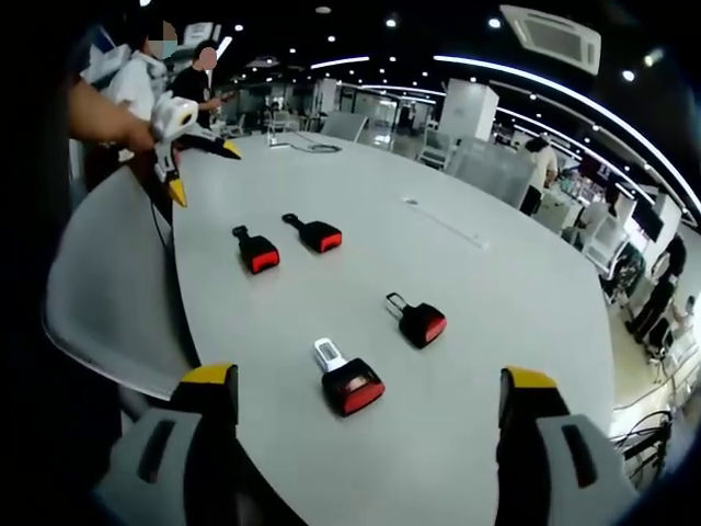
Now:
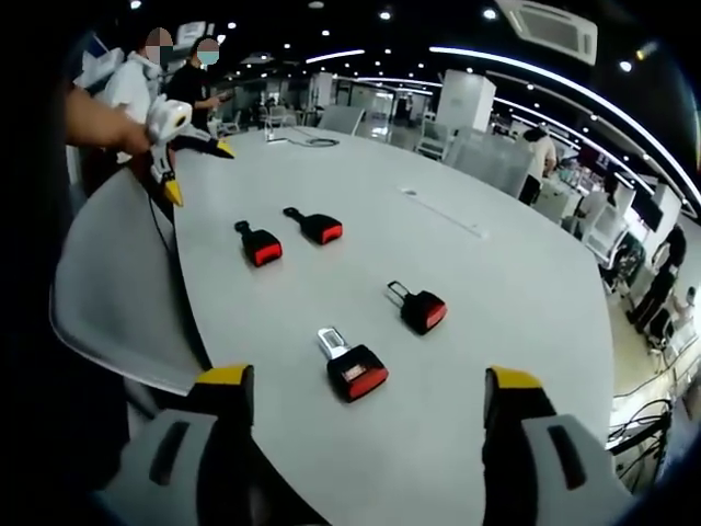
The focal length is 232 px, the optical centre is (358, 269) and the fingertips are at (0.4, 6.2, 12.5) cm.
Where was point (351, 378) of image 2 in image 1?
[347, 392]
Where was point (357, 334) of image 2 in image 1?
[354, 347]
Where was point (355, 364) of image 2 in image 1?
[351, 378]
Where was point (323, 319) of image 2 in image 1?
[320, 329]
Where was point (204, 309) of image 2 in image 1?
[199, 316]
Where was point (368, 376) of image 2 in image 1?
[364, 390]
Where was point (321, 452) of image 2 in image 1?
[314, 465]
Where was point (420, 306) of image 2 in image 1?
[419, 319]
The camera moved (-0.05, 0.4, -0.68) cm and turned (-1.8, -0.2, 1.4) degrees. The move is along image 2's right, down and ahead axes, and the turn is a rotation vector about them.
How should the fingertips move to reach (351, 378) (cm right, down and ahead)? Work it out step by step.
Match in image 1: (347, 392)
Lens distortion: small
With the camera's turn undone = (347, 392) rotated by (1.8, 0.2, -1.4) degrees = (351, 383)
Parallax in y = 383 - 378 = 5 px, too small to triangulate
Estimated depth ≈ 20.1 cm
Right of the camera ≈ -0.7 cm
Down from the camera ≈ 10.3 cm
Offset = (right, down, depth) - fingertips = (-0.7, 10.3, 20.1) - (0.4, 6.2, 12.5) = (-1.1, 4.1, 7.6) cm
Would the fingertips close on that exact spot? no
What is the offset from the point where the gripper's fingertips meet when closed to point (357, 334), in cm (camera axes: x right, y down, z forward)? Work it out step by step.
Match in image 1: (354, 347)
Lens distortion: small
With the camera's turn undone = (354, 347) rotated by (1.8, 0.2, -1.4) degrees = (357, 339)
Parallax in y = 339 - 334 = 5 px, too small to triangulate
Estimated depth ≈ 26.9 cm
Right of the camera ≈ -0.1 cm
Down from the camera ≈ 7.8 cm
Offset = (right, down, depth) - fingertips = (-0.1, 7.8, 26.9) - (0.4, 6.2, 12.5) = (-0.5, 1.6, 14.4) cm
Would the fingertips close on that exact spot? no
